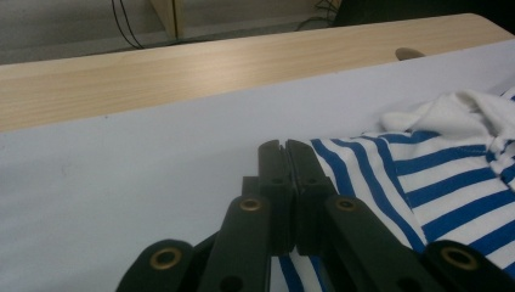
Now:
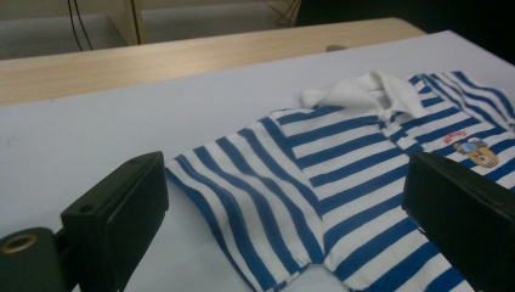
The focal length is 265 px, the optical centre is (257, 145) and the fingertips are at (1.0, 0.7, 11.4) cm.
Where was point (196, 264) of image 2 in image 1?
out of view
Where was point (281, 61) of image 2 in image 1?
[351, 71]
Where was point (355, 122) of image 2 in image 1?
[457, 151]
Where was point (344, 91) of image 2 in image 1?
[444, 115]
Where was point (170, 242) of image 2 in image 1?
out of view
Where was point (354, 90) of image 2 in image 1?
[455, 113]
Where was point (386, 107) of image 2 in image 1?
[494, 134]
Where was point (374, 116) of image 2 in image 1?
[481, 145]
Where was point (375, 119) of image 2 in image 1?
[483, 150]
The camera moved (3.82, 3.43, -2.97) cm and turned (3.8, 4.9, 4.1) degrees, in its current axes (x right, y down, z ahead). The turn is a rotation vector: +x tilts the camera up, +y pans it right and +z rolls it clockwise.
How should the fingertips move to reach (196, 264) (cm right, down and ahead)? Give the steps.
Match in image 1: out of view, so can't triangulate
Depth: about 14.5 cm
Right of the camera = (x - centre x) * depth / focal length = (196 - 257) * 14.5 / 265 = -3.3 cm
Down from the camera = (y - centre y) * depth / focal length = (264 - 145) * 14.5 / 265 = 6.5 cm
Offset = (right, down, depth) - fingertips = (-3.3, 6.5, 14.5) - (1.0, 0.7, 11.4) = (-4.3, 5.8, 3.1) cm
Between the fingers? no
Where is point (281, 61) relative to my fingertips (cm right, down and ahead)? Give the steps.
Match in image 1: (351, 71)
Lens distortion: small
Corrected for the turn = (351, 71) rotated by (-3.8, -4.9, -4.1) degrees = (320, 86)
Disparity in x = 320 - 281 = 39 px
Pixels from centre = 320 - 257 = 63 px
Depth = (focal length * move right - pixels from centre * move ahead) / disparity = (265 * 3.82 - 63 * (-2.97)) / 39 = (1012.3 - (-187.11)) / 39 = 1199.41 / 39 = 30.8 cm
Right of the camera = (x - centre x) * depth / focal length = (281 - 257) * 30.8 / 265 = 2.8 cm
Down from the camera = (y - centre y) * depth / focal length = (61 - 145) * 30.8 / 265 = -9.8 cm
Offset = (right, down, depth) - fingertips = (2.8, -9.8, 30.8) - (1.0, 0.7, 11.4) = (1.8, -10.5, 19.4) cm
Between the fingers? no
